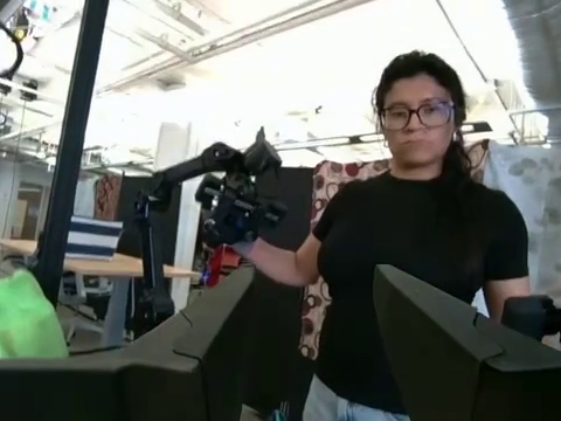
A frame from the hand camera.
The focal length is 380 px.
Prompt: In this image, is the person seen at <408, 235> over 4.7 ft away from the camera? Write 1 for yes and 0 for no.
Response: 0

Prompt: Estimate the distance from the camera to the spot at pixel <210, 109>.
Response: 16.0 ft.

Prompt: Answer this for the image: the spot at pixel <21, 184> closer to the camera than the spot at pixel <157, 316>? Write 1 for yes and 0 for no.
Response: 0

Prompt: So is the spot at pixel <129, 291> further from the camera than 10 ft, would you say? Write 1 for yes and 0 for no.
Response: 0

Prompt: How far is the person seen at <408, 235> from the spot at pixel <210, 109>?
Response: 14.9 ft.

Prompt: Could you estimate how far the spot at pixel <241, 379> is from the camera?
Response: 0.3 ft.

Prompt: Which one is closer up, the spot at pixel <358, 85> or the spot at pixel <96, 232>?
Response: The spot at pixel <96, 232>.

